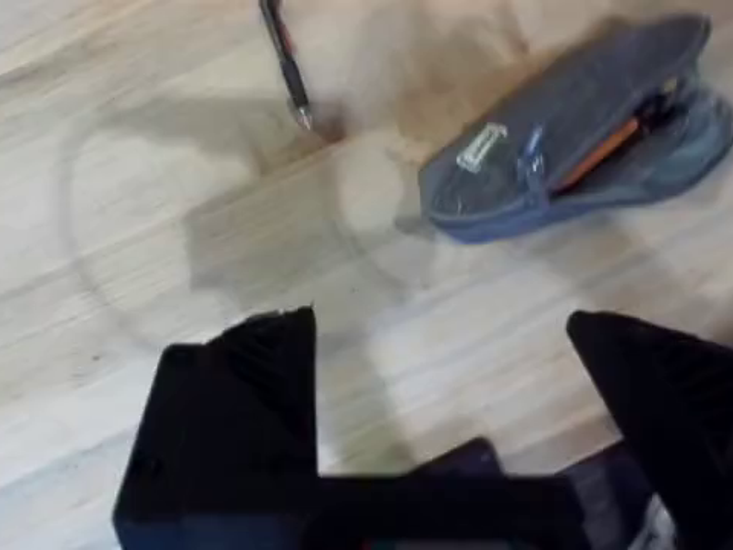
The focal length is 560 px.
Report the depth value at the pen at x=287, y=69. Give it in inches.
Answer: ~16.1 inches
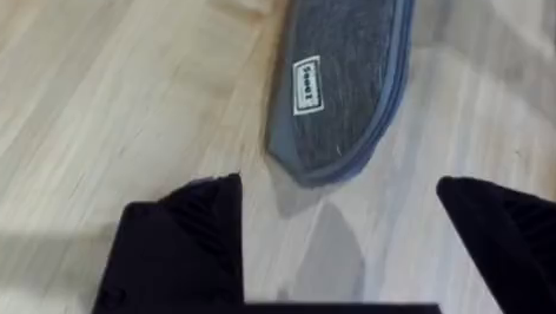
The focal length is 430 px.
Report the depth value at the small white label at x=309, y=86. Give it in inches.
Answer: ~11.2 inches
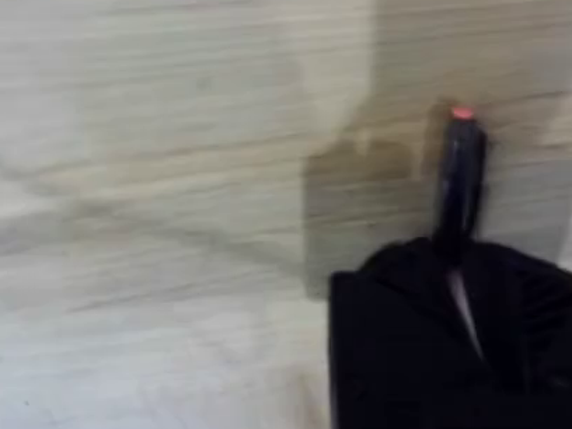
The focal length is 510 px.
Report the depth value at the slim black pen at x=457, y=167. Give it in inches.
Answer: ~7.3 inches
